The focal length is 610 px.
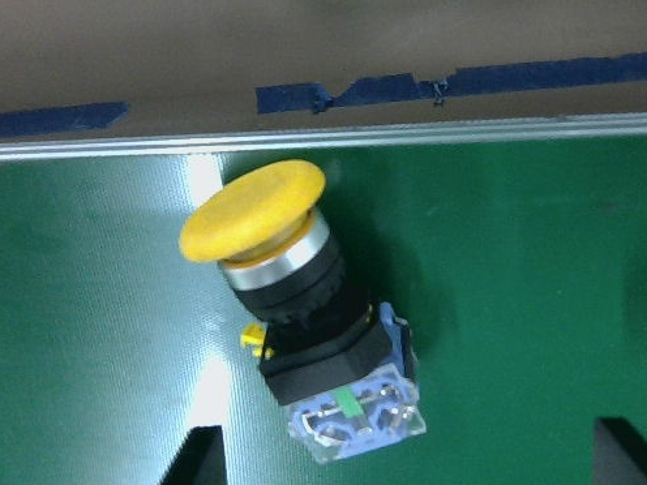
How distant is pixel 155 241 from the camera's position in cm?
18.0

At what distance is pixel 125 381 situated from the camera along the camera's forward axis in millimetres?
198

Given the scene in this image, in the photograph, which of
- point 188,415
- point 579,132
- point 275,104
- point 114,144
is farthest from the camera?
point 275,104

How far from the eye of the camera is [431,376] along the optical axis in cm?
18.5

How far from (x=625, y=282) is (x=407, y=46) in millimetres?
110

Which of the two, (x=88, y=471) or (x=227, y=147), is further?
(x=88, y=471)

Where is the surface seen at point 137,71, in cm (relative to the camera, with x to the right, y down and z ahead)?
(-7.0, -6.5, 23.1)

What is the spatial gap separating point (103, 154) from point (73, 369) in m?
0.072

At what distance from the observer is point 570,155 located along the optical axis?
0.513 feet

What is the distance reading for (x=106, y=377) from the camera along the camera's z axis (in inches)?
7.81

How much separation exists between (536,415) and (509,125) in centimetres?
8.9

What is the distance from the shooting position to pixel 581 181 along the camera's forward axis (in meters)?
0.158

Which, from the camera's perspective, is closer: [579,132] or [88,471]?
[579,132]

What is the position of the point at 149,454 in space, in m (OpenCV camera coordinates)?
(-0.057, 0.070, 0.207)

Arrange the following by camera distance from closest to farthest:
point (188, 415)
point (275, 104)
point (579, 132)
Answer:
point (579, 132) → point (188, 415) → point (275, 104)

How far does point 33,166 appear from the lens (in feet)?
0.575

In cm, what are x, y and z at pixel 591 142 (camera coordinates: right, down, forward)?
(7.0, -2.6, 15.4)

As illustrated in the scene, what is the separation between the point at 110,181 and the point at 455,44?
0.414 ft

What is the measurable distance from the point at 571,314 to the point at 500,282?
23 millimetres

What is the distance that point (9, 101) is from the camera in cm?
24.1

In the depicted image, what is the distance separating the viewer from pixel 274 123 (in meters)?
0.231

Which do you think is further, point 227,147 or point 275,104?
point 275,104

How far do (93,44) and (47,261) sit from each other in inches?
3.56
